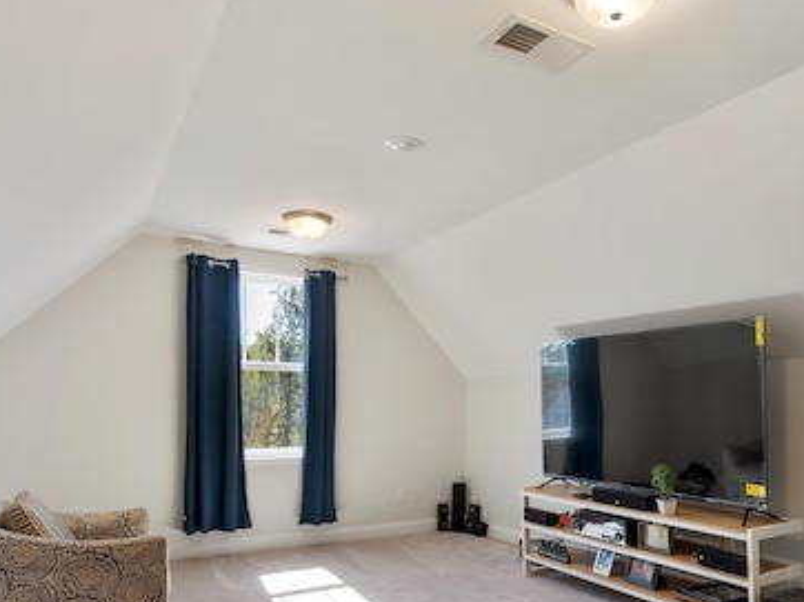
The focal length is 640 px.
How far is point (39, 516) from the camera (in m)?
2.732
